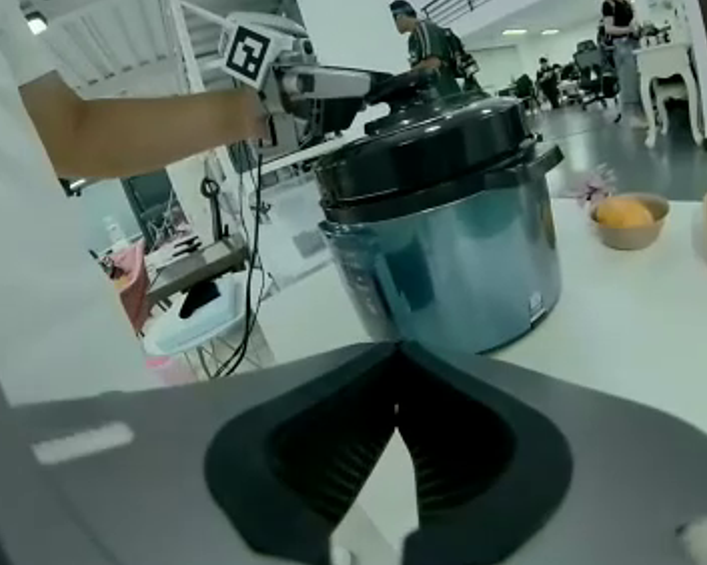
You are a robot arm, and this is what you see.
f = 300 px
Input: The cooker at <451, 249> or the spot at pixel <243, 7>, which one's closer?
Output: the cooker at <451, 249>
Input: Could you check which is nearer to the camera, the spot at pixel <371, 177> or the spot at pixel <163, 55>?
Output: the spot at pixel <371, 177>
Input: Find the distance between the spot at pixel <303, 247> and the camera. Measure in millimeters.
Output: roughly 1306 mm
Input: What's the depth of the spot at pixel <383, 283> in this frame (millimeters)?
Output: roughly 265 mm
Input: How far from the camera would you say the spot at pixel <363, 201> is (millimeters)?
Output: roughly 245 mm
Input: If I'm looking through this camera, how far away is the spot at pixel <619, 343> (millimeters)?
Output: roughly 232 mm
